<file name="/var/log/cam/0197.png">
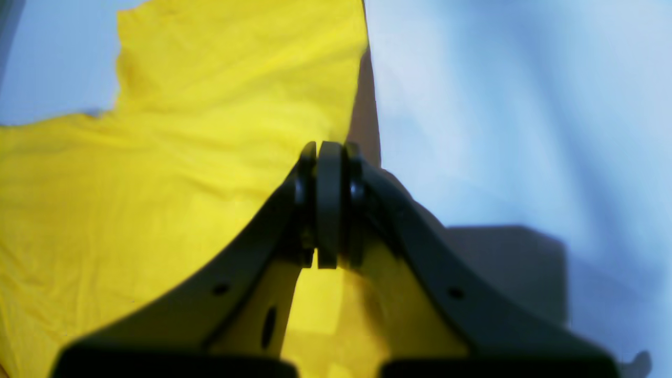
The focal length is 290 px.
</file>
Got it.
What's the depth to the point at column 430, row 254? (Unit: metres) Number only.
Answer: 0.068
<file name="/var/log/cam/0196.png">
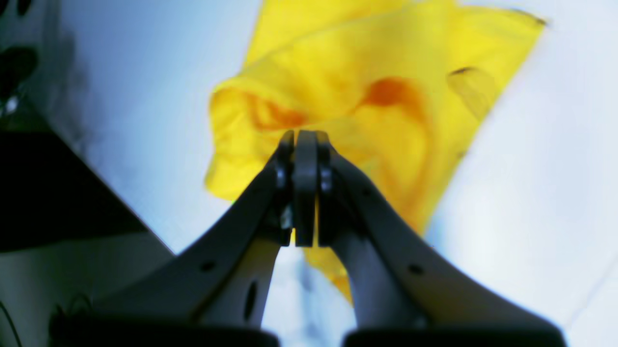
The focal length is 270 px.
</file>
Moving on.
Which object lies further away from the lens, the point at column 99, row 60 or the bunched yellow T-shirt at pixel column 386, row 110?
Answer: point at column 99, row 60
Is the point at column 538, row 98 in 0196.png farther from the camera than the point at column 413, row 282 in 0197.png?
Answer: Yes.
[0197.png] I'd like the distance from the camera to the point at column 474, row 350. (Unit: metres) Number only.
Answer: 0.046
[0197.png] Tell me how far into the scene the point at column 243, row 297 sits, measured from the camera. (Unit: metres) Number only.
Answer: 0.057
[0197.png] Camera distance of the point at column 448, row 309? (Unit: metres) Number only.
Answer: 0.053
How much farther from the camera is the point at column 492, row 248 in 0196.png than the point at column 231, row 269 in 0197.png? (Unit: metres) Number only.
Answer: 0.138
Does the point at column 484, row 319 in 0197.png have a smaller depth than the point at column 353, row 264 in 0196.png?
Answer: Yes.
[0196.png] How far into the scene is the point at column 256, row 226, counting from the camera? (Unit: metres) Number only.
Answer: 0.071
